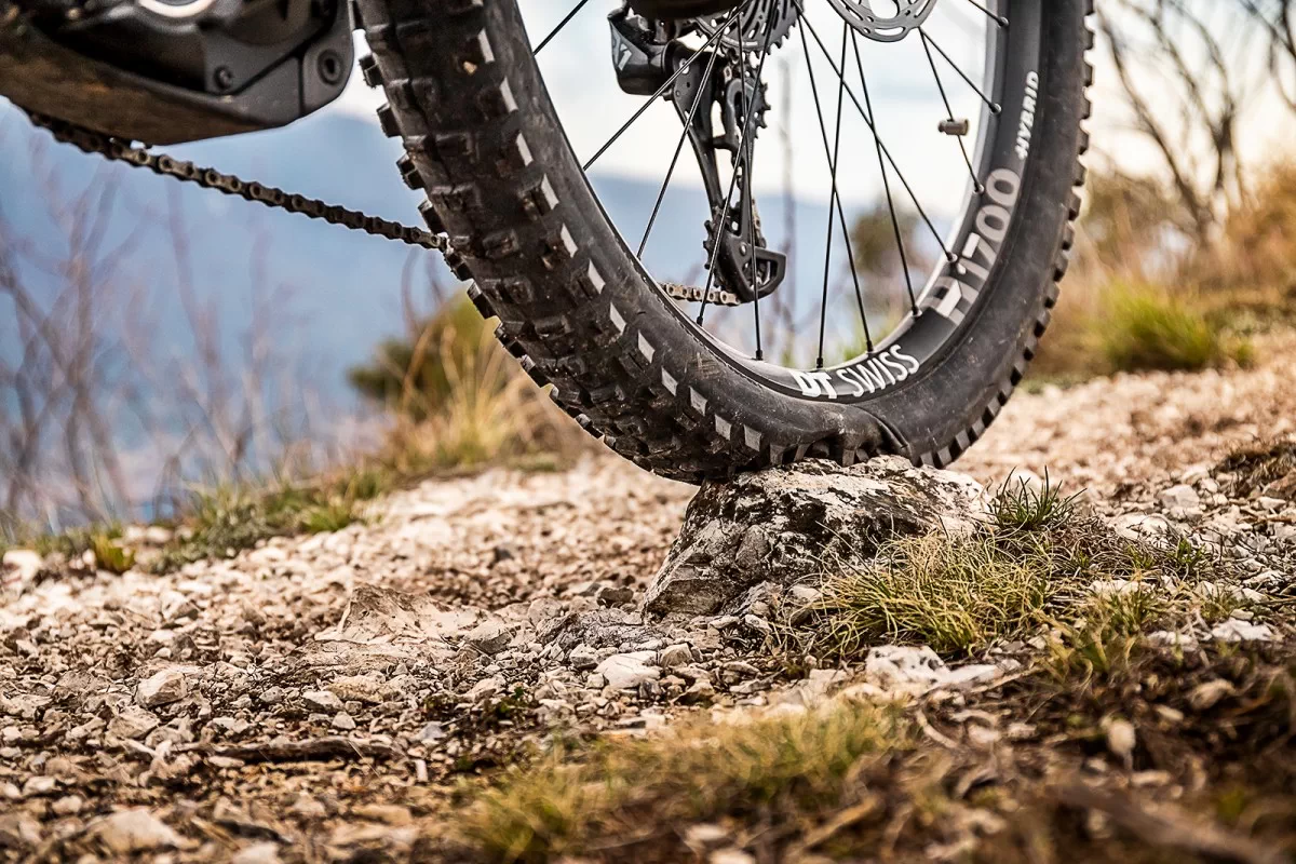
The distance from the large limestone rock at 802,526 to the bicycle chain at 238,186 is 405 millimeters.
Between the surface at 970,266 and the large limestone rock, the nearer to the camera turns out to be the large limestone rock.
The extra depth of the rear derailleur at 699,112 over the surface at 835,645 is 216 millimeters.
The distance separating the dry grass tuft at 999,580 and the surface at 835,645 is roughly 103 millimeters.
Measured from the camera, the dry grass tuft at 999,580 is 999 millimeters away.
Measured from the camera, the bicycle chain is 1055 millimeters away.
